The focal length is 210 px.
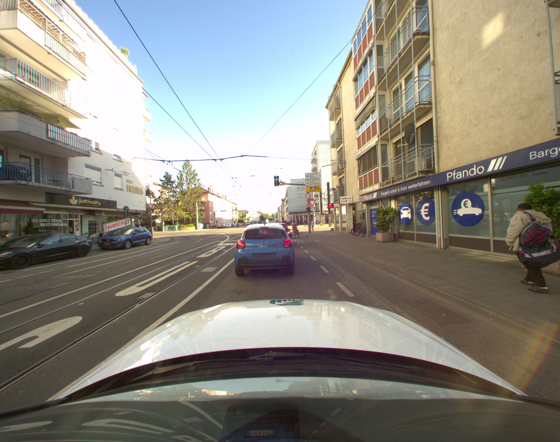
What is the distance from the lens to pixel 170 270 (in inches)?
273

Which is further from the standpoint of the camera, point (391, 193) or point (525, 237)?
point (391, 193)

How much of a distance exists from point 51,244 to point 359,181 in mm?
18169

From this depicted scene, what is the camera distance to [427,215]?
9133 mm

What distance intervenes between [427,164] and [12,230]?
22731 mm

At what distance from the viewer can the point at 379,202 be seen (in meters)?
13.3

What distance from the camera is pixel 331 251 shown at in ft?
32.2

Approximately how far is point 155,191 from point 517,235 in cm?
7713

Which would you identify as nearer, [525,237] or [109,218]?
[525,237]

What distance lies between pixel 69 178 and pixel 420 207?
2286 cm

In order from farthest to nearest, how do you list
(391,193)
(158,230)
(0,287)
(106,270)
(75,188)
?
(158,230) > (75,188) > (391,193) > (106,270) > (0,287)

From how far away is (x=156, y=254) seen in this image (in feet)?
35.5

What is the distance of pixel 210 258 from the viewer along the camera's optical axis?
352 inches

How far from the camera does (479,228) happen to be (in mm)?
6808

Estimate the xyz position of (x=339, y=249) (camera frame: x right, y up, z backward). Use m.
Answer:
(2.76, -1.47, -10.44)

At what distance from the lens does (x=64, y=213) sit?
15.6 metres

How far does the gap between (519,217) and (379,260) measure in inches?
144

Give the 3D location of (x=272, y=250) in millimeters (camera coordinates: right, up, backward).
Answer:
(-309, -827, -5661)

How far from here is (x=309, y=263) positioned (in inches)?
296

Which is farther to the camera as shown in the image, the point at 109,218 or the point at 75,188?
the point at 109,218

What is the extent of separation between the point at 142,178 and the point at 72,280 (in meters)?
21.2

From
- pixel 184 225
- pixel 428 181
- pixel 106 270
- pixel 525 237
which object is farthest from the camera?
pixel 184 225

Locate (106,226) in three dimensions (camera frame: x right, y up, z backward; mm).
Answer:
(-17277, -661, -20419)
